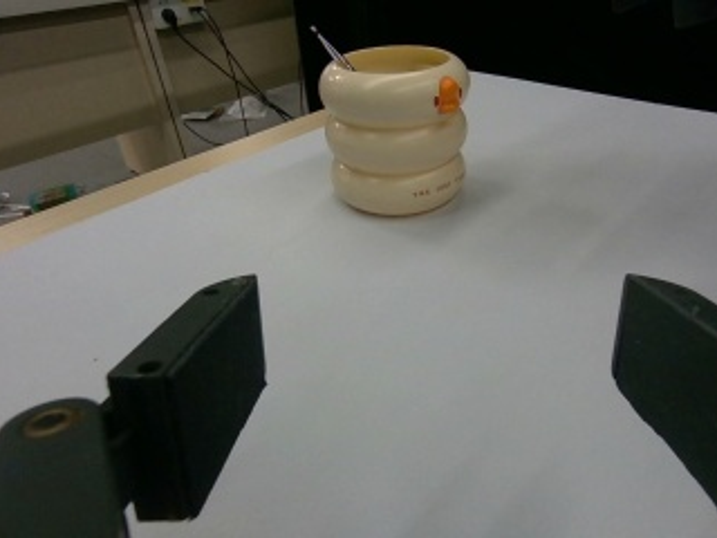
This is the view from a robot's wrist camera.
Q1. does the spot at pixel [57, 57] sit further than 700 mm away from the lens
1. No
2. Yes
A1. 2

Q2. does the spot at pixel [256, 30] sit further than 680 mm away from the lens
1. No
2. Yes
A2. 2

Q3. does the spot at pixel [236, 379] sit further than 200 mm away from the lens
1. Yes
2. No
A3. 2

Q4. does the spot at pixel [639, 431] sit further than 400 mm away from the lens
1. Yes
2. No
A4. 2

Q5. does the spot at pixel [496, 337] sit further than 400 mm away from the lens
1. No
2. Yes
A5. 1

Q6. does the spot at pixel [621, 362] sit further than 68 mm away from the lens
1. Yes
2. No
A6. 1

